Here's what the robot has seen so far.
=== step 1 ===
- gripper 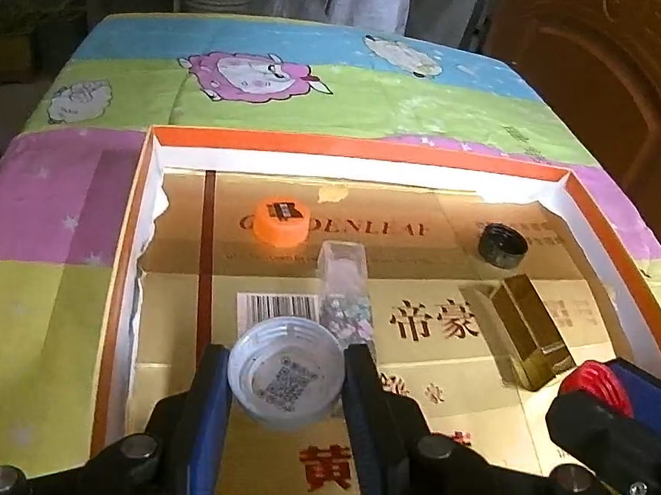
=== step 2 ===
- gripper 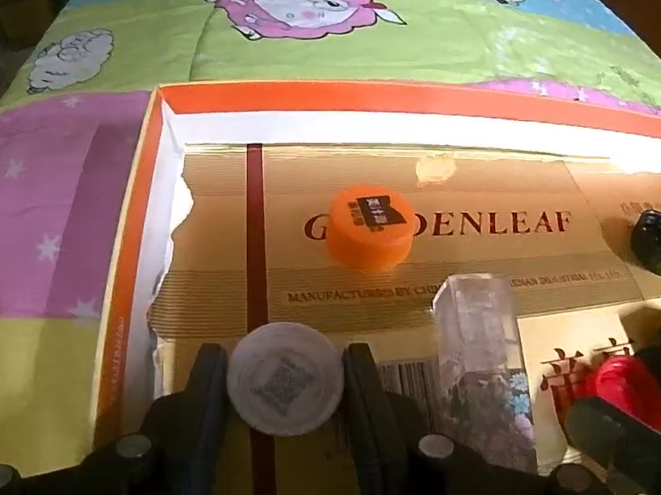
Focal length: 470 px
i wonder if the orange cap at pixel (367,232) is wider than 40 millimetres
no
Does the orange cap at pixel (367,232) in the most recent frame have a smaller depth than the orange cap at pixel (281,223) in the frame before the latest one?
yes
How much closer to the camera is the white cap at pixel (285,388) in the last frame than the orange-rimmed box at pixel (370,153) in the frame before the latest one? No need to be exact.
170 millimetres
